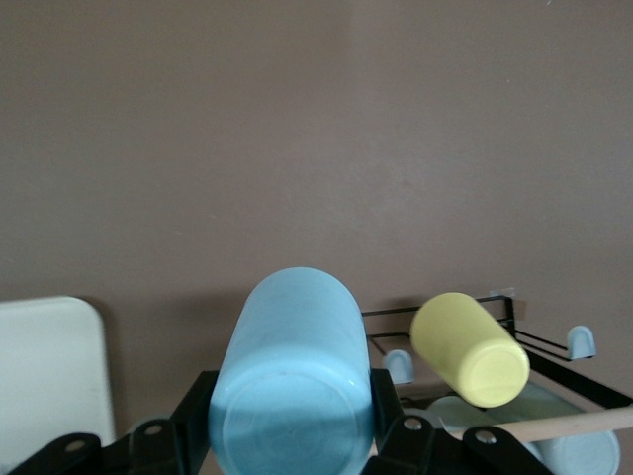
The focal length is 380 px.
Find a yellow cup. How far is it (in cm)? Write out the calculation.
Pixel: (470, 346)
Endpoints: (424, 304), (516, 396)
Span in pixels = √((516 - 424)² + (396 - 304)²) = 130 px
Actual span ≈ 10.3 cm
Distance = focal length × actual span / span in pixels = 380 × 10.3 / 130 = 30.1 cm
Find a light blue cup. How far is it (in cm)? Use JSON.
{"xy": [292, 376], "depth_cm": 12.6}
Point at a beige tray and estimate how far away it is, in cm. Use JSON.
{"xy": [50, 366], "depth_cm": 40.0}
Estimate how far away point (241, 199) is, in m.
0.424
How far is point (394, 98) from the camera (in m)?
0.443
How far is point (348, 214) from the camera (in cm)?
43.9
